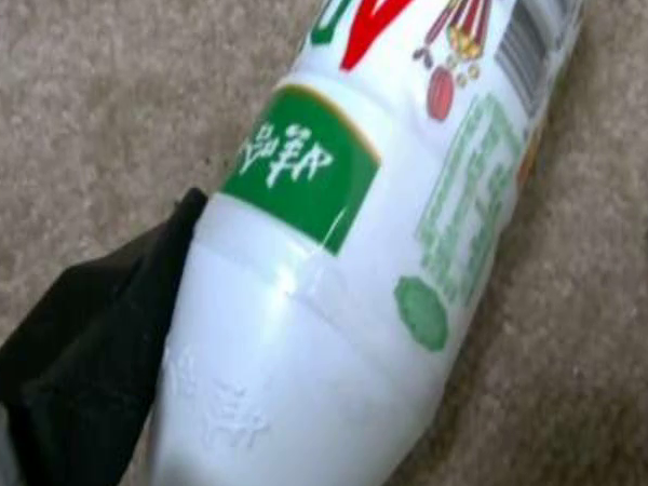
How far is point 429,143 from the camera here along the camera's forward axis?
9.9 centimetres

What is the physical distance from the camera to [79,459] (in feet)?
0.27

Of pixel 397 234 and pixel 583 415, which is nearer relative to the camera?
pixel 397 234

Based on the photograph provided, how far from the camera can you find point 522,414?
0.13m

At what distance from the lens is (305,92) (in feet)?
0.34

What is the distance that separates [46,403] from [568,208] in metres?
0.12

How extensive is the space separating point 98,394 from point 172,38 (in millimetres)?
108

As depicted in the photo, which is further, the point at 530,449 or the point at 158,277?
the point at 530,449

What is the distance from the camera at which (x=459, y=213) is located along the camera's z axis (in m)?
0.10

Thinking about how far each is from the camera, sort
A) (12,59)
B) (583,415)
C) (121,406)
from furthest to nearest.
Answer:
(12,59), (583,415), (121,406)

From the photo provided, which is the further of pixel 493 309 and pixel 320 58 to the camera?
pixel 493 309

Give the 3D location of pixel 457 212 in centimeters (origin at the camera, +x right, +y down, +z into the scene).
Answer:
(2.6, -0.4, 10.1)

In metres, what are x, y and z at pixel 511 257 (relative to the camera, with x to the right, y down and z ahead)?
(0.050, 0.003, 0.136)

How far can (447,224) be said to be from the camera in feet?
0.33

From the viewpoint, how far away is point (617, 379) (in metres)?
0.12

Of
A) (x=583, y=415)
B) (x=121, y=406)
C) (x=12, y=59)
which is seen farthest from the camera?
(x=12, y=59)

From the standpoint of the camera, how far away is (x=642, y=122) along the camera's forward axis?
0.14m

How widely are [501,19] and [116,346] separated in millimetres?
85

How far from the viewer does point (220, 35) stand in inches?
6.64

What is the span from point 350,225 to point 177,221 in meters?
0.04

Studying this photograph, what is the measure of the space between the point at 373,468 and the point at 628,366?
72mm

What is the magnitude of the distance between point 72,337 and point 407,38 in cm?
7.0

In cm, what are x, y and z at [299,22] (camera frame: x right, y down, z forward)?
(-0.7, -5.1, 16.5)
